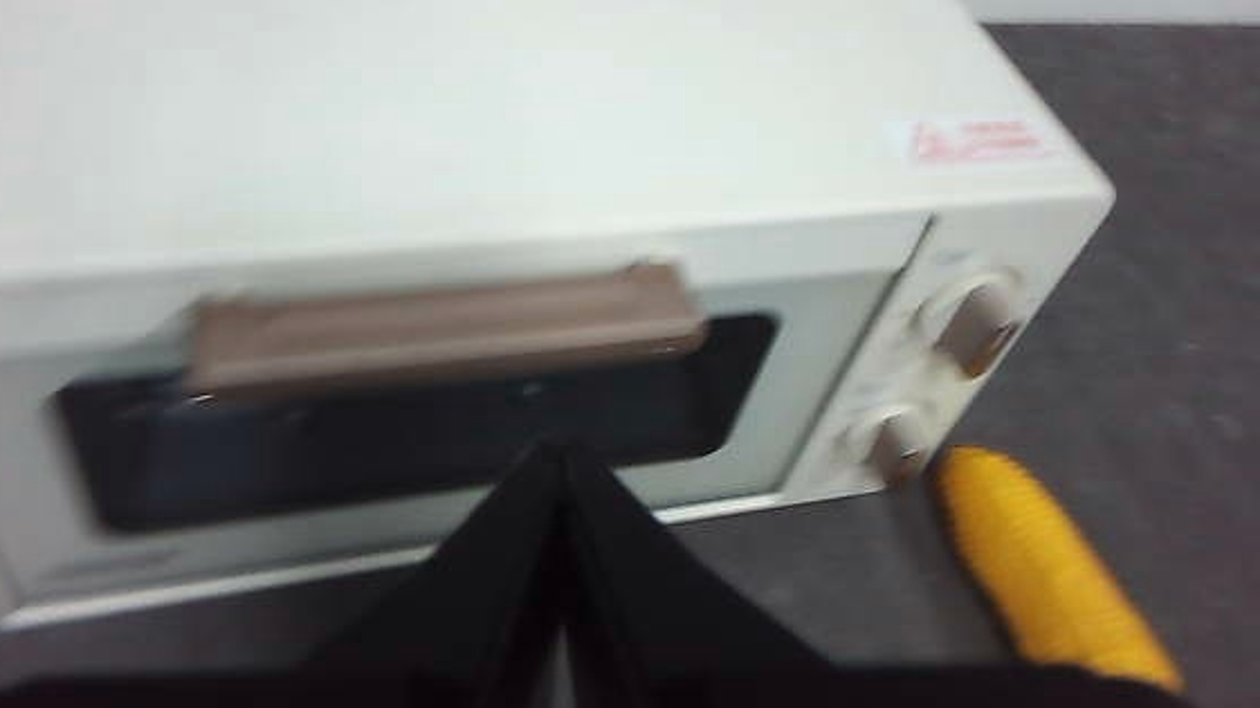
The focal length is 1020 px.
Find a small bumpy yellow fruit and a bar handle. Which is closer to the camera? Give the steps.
Small bumpy yellow fruit: at (1047, 563), depth ≈ 42.7 cm
Bar handle: at (441, 329), depth ≈ 26.4 cm
Compare the depths: 26.4 < 42.7
Closer to the camera: bar handle
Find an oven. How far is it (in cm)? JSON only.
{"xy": [450, 109], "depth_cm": 31.0}
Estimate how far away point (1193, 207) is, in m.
0.66
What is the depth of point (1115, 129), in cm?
71.2
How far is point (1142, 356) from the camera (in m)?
0.57
